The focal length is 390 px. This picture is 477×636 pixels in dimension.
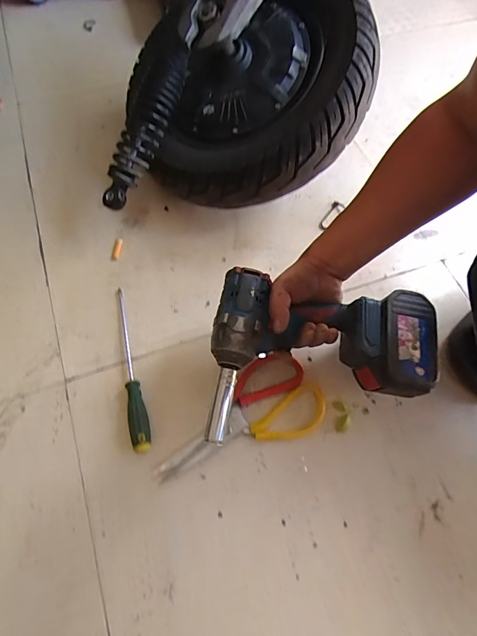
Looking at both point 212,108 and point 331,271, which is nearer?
point 331,271

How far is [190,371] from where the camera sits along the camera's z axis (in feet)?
1.745

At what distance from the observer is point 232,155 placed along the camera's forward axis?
0.537 metres

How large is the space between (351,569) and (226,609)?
0.142 metres

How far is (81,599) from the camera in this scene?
1.370 feet

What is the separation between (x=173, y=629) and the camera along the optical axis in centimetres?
41.1

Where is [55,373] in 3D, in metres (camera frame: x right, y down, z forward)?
(-0.244, 0.073, 0.516)

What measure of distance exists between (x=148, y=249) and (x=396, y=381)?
39.7 cm

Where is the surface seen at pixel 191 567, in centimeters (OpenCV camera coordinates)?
(-5.2, 27.3, 43.6)

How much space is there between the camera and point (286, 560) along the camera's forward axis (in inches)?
17.41

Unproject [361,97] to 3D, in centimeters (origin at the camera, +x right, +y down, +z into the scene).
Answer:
(16.2, -29.1, 49.9)

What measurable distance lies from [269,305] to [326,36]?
399 millimetres

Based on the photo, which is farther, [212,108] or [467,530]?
[212,108]

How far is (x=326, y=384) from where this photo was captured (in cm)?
51.7

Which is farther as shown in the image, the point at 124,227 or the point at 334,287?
the point at 124,227

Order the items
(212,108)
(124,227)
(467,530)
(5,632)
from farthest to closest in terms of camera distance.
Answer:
(124,227)
(212,108)
(467,530)
(5,632)

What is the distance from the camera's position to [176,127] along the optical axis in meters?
0.553

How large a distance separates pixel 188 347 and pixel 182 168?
10.37 inches

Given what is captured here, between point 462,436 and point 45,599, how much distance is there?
1.708ft

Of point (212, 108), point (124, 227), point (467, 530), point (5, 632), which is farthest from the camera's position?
point (124, 227)

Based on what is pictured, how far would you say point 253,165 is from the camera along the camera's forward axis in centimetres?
52.1

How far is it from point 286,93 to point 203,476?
1.698 feet

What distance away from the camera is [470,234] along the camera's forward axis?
62.0 cm
